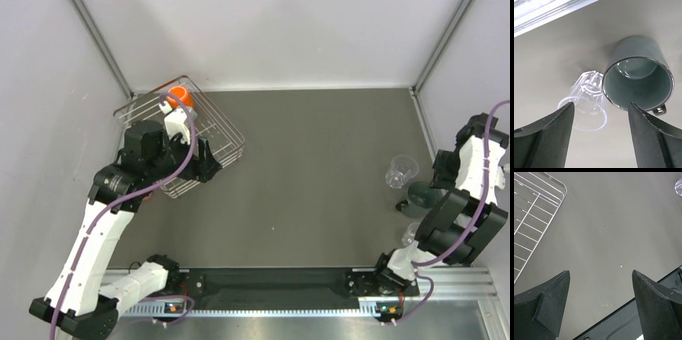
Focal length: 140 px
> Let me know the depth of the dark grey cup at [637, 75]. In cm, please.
Approx. 25.2 cm.
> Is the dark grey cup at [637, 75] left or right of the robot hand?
Right.
